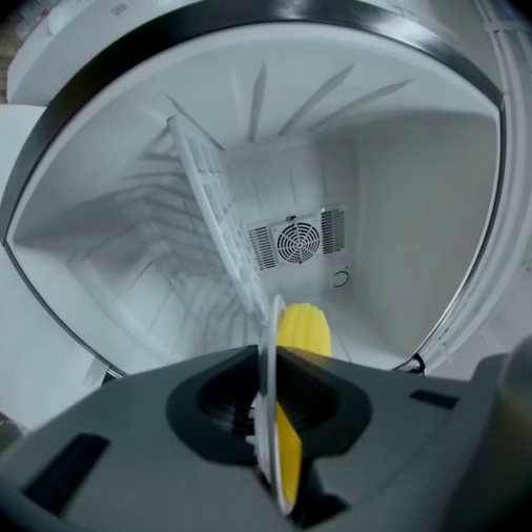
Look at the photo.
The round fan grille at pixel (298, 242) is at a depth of 28.2 cm.
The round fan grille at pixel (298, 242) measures 8.2 cm across.
